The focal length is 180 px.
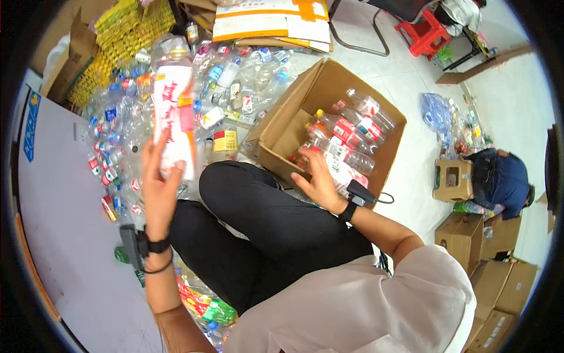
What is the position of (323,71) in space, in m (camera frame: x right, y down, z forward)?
(0.138, -0.351, 0.562)

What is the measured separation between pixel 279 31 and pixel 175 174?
3.035 ft

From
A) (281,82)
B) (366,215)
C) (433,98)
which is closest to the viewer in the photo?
(366,215)

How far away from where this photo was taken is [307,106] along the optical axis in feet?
2.647

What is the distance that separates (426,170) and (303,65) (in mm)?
1102

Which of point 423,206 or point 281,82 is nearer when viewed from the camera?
point 281,82

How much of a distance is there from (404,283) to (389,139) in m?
0.537

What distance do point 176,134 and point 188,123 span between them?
31 millimetres

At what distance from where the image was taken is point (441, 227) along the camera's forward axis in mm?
1010

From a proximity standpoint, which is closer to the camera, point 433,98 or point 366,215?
point 366,215

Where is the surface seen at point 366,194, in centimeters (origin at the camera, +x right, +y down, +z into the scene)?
(17.8, 5.3, 36.2)

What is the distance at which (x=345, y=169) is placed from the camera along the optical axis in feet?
1.676

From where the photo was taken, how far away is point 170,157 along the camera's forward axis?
23.8 cm

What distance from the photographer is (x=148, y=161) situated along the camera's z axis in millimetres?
211

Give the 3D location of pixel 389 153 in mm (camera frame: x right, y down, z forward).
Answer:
(342, -55, 522)

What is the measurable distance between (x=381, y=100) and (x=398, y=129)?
11.6 cm

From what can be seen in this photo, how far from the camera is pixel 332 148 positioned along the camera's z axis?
559 mm

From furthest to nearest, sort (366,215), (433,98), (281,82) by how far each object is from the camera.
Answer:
1. (433,98)
2. (281,82)
3. (366,215)

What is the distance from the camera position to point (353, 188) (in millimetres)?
374

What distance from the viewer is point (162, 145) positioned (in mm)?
222

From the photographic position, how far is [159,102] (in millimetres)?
200

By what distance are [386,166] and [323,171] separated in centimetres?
25.0
